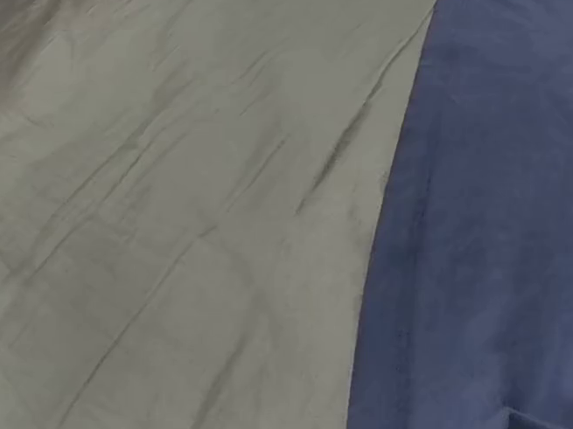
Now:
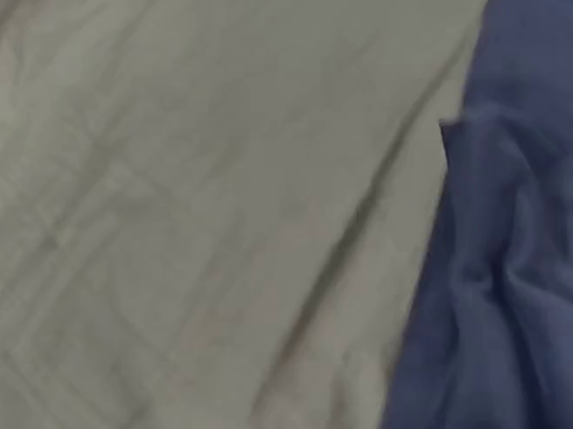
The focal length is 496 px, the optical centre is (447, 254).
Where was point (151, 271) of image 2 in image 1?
[219, 153]
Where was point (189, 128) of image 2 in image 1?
[236, 76]
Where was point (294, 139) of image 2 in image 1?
[315, 80]
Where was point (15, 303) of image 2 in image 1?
[98, 186]
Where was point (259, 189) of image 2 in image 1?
[294, 106]
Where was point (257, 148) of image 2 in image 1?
[290, 85]
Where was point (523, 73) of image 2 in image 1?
[465, 42]
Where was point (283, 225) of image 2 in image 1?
[314, 123]
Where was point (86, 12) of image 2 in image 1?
[125, 13]
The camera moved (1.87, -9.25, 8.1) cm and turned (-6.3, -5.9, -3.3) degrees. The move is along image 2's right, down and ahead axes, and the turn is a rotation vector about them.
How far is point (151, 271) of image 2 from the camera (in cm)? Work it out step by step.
Same point in image 1: (219, 153)
Lens distortion: too large to triangulate
Depth by eye ~ 16.3 cm
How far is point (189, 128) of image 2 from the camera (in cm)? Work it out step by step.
Same point in image 1: (236, 76)
Lens distortion: too large to triangulate
Depth by eye ~ 19.6 cm
